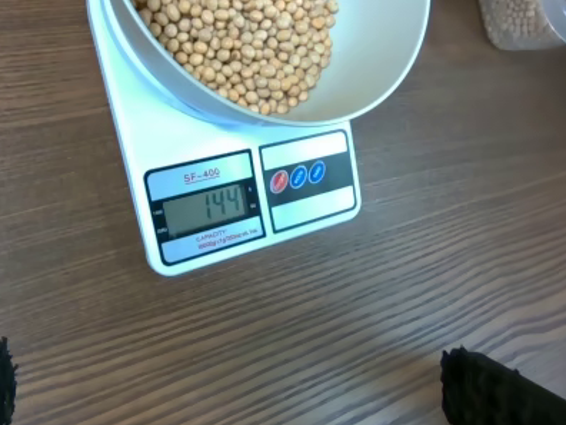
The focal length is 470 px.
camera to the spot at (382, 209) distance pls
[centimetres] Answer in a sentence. From the lens, the spot at (382, 209) is about 35.4 cm away.
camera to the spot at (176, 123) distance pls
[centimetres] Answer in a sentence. From the lens, the spot at (176, 123) is about 25.6 cm away.
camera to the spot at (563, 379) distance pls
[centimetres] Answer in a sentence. From the lens, the spot at (563, 379) is about 44.7 cm away.
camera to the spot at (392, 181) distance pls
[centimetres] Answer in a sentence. From the lens, the spot at (392, 181) is about 36.0 cm away.
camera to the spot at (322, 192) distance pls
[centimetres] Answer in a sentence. From the lens, the spot at (322, 192) is about 30.9 cm away.
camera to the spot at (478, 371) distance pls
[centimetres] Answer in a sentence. From the lens, the spot at (478, 371) is about 9.4 cm away.
